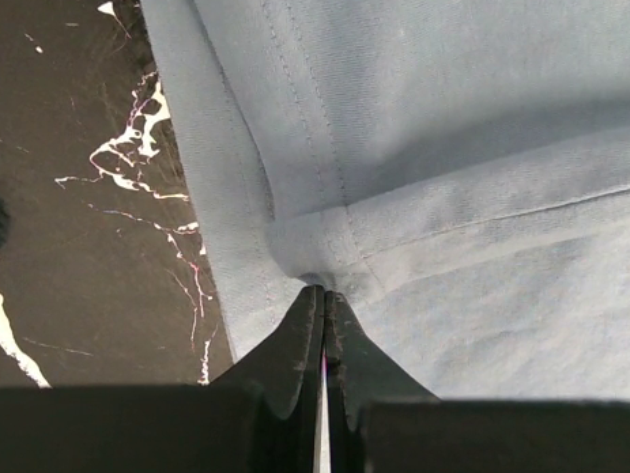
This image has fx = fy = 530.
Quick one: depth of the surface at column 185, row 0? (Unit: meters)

0.140

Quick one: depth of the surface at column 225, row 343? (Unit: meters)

0.192

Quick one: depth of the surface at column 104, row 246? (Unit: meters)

0.172

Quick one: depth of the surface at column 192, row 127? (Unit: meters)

0.155

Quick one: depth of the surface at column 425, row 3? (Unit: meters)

0.143

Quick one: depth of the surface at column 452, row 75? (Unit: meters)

0.153

